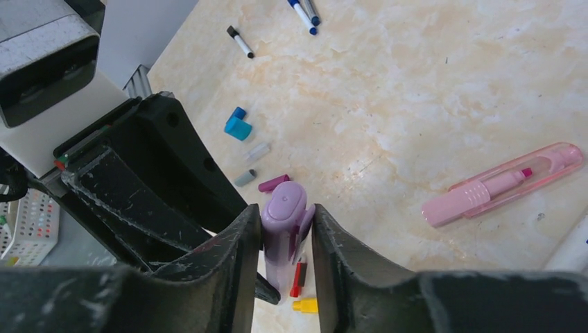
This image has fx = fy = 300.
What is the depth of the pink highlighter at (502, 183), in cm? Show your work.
Actual size: about 2.7 cm
Opposite edges: (495, 167), (510, 201)
Size in the image = sqrt((510 - 495)^2 + (201 - 167)^2) = 37 px
Depth = focal length * actual size / size in the image = 300 * 2.7 / 37 = 21.9 cm
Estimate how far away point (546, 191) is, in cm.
20.9
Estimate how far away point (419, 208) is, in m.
0.257
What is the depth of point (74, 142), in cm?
14.0
